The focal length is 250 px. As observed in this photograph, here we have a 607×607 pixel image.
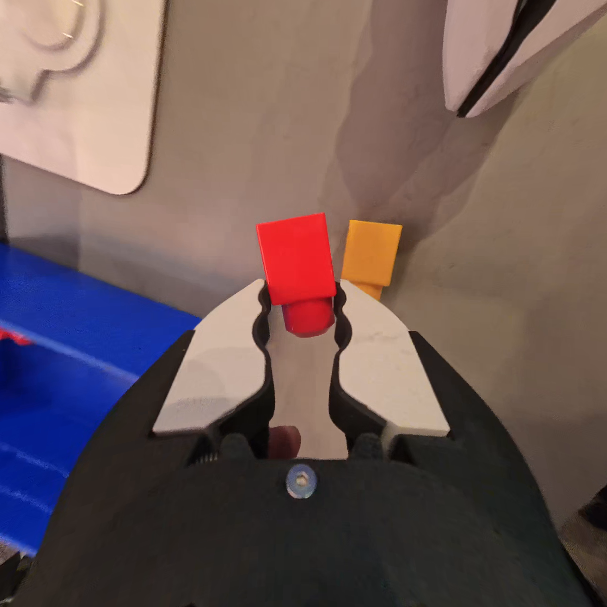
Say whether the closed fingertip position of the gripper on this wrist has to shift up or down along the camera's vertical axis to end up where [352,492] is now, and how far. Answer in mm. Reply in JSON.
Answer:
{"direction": "down", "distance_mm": 45}

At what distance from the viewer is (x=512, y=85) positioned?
0.318 ft

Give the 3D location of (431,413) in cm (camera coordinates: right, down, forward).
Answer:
(3.3, 2.8, 6.5)

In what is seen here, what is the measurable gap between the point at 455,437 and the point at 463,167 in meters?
0.171

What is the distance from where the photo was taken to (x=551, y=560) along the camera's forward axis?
4.3 centimetres

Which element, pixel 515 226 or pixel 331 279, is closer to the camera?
pixel 331 279

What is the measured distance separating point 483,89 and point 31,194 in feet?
1.119

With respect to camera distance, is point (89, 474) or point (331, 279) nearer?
point (89, 474)

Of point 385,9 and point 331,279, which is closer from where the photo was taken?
point 331,279

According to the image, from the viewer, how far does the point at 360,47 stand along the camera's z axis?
156 mm

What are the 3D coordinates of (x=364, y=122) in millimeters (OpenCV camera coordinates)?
(40, -119, 167)

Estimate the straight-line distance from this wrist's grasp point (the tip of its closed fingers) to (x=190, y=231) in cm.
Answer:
12.6

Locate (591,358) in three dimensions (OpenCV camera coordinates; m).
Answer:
(0.203, 0.039, 0.180)

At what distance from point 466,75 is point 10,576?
1196 mm

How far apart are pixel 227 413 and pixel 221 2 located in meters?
0.244

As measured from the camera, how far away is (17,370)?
29.7cm

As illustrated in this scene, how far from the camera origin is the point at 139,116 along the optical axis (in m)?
0.190

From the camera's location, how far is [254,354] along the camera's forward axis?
8.2cm

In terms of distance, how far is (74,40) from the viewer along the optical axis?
0.179m

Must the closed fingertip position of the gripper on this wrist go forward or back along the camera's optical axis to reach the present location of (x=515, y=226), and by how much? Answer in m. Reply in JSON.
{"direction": "forward", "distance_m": 0.024}

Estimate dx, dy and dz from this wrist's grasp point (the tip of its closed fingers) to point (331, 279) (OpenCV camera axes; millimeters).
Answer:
(13, -1, -25)

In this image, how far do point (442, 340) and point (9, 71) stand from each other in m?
0.391

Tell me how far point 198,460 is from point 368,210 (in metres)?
0.174

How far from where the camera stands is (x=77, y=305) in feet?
0.595

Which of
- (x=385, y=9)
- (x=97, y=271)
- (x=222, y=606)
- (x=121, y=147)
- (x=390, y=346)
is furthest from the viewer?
(x=97, y=271)

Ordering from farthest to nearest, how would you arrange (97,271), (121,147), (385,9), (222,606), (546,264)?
(97,271) → (121,147) → (546,264) → (385,9) → (222,606)

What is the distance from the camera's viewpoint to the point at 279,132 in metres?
0.178
